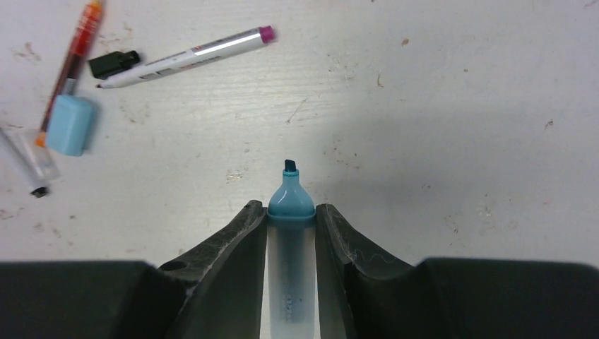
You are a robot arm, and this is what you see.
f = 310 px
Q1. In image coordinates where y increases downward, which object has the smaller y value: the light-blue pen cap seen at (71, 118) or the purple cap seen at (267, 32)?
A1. The purple cap

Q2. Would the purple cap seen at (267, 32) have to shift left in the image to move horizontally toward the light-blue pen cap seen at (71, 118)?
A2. Yes

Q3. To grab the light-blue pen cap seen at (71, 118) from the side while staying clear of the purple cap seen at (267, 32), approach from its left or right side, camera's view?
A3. Left

